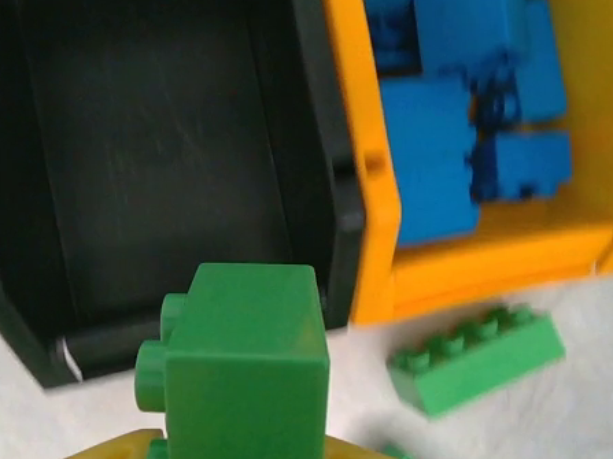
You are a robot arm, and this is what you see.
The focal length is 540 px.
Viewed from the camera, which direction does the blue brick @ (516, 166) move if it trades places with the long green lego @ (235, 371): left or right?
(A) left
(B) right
A
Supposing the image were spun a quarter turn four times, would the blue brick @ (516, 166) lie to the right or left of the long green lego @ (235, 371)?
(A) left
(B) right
B
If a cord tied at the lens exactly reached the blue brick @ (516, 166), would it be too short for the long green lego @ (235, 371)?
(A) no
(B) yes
A
